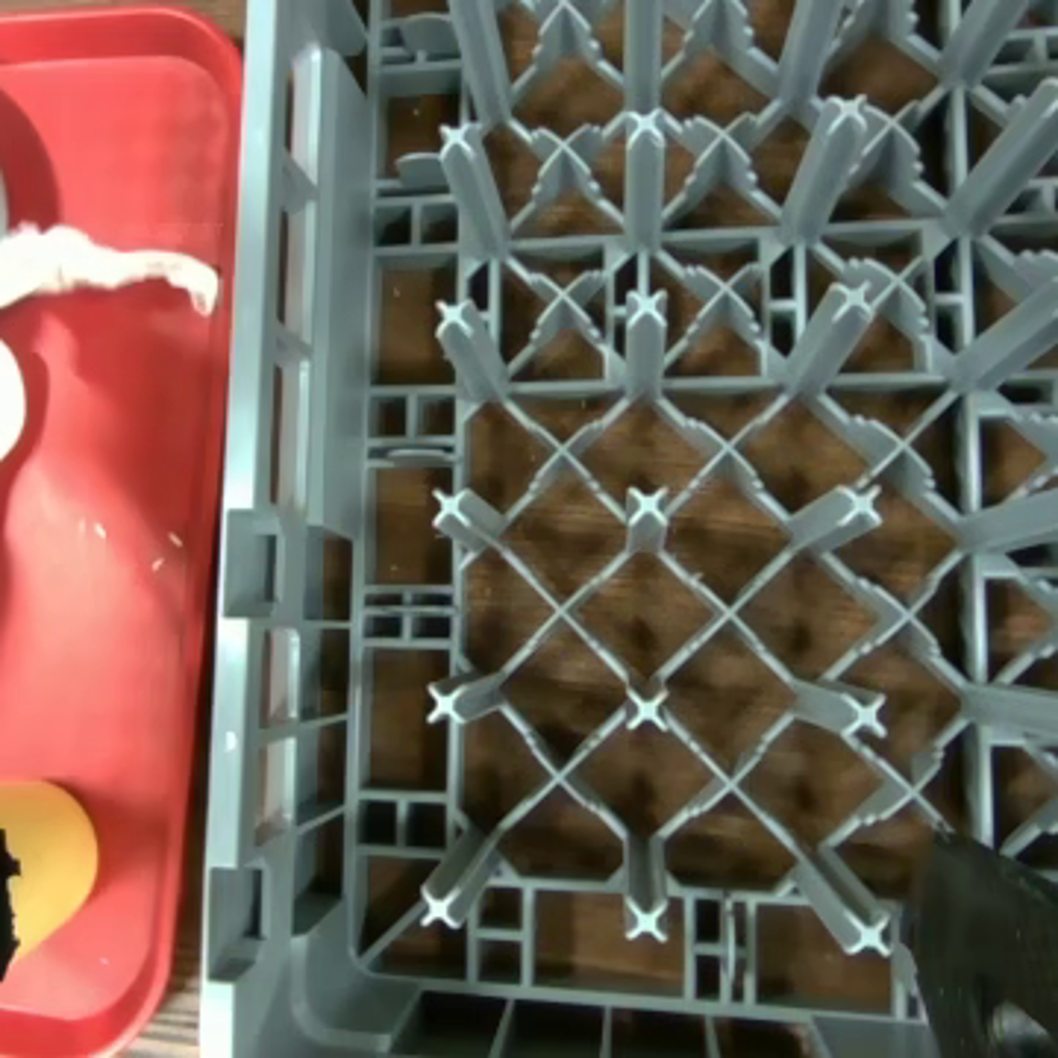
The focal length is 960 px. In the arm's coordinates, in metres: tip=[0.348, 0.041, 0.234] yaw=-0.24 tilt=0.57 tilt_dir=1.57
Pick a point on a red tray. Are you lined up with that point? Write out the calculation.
Red tray: pixel (95, 571)
Where the gripper would land: (562, 713)
Offset right in the image ~ -0.180 m
Offset up in the image ~ 0.050 m
Image right, in the arm's axes = (cos(yaw), sin(yaw)) = (cos(-0.24), sin(-0.24)) = (0.971, -0.238)
Image up, in the arm's axes = (-sin(yaw), cos(yaw)) = (0.238, 0.971)
Move = offset right * image right + offset up * image up = -0.180 * (0.971, -0.238) + 0.050 * (0.238, 0.971) = (-0.163, 0.091) m
Target = tip + move = (0.348, 0.041) + (-0.163, 0.091) = (0.185, 0.132) m
Distance to move = sqrt((-0.163)**2 + 0.091**2) = 0.187 m
Lined up (within 0.02 m)? 0.187 >= 0.02, so no
